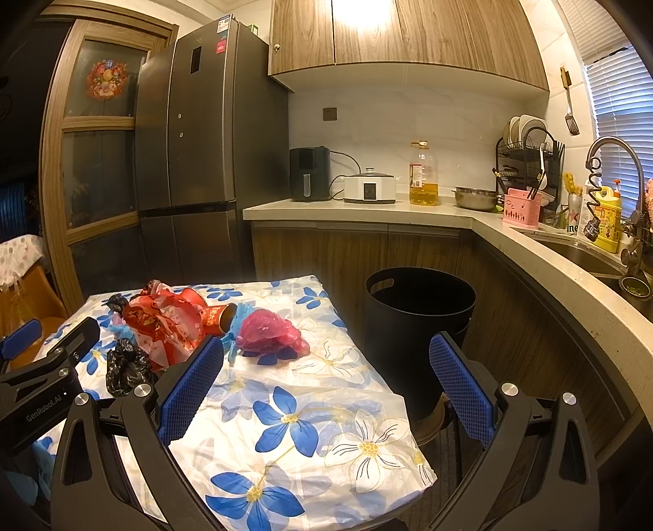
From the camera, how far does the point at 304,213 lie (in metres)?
1.021

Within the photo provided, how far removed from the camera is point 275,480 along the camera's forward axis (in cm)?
19.5

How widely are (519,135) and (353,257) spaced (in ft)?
3.431

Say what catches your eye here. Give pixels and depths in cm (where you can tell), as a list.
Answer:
- counter (367, 210): 94.8 cm
- pink bag (269, 332): 35.5 cm
- black bin (416, 327): 37.1 cm
- sink (587, 253)

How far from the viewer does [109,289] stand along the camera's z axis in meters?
1.058

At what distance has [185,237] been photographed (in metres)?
1.089

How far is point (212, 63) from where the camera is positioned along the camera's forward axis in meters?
0.759

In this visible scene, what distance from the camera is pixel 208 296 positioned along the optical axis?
57.9 cm

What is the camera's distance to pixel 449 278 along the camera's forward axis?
51.5cm

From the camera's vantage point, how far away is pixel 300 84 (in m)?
1.216

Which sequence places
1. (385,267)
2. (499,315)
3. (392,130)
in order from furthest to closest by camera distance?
1. (392,130)
2. (385,267)
3. (499,315)

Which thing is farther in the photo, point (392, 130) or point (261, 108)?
point (392, 130)

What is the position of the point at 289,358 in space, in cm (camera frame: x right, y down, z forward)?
(-5.6, 14.6, 38.6)

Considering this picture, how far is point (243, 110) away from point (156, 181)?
57.5 cm

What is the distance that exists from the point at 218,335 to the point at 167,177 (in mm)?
1022

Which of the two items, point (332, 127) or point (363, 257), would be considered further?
point (332, 127)

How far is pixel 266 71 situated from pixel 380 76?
2.073 ft

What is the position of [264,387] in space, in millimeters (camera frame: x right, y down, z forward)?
(-84, 168, 319)
